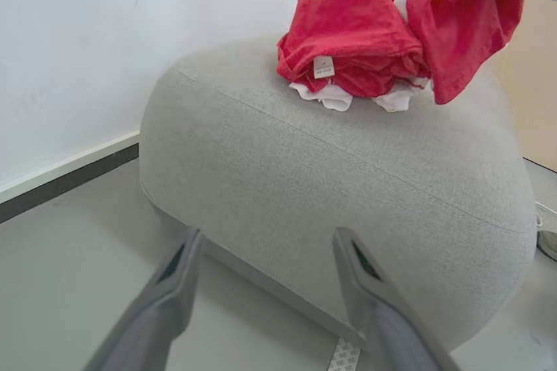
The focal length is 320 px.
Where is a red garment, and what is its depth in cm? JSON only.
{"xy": [349, 28], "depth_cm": 37.2}
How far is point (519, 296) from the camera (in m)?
0.745
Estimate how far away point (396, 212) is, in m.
0.356
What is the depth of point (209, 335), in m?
0.504
